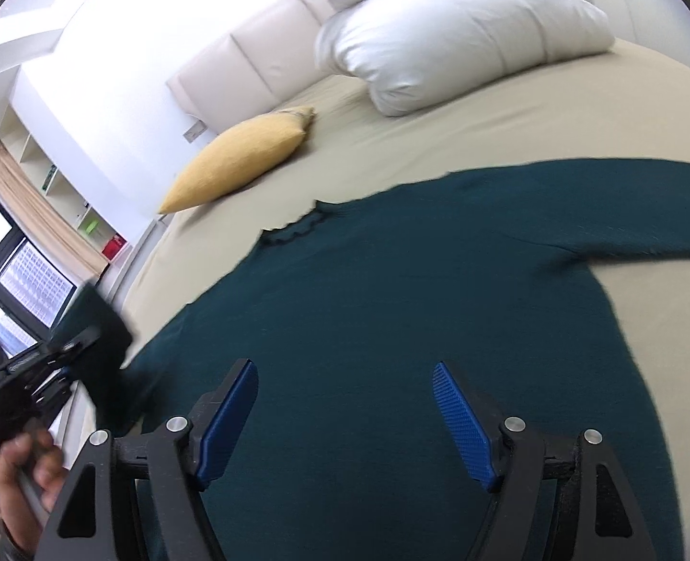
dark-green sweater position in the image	401,339
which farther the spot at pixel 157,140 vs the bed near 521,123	The spot at pixel 157,140
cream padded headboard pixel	238,70
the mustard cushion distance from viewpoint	669 mm
